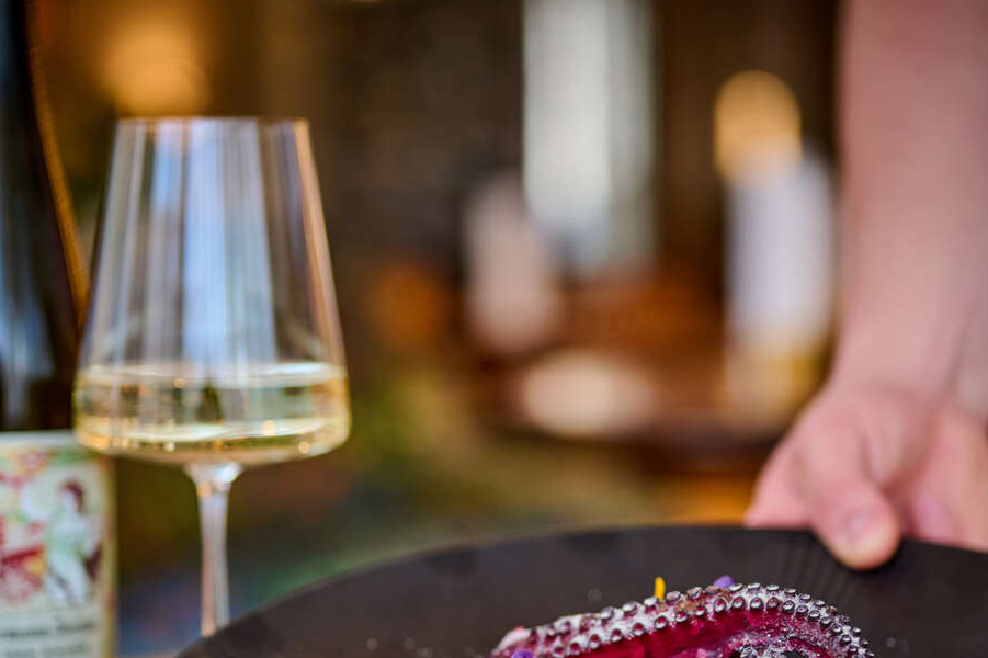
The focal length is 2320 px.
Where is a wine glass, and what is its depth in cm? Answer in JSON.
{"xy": [212, 312], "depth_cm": 80.0}
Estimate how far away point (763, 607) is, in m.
0.705
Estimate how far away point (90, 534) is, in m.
0.824
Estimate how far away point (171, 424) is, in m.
0.799
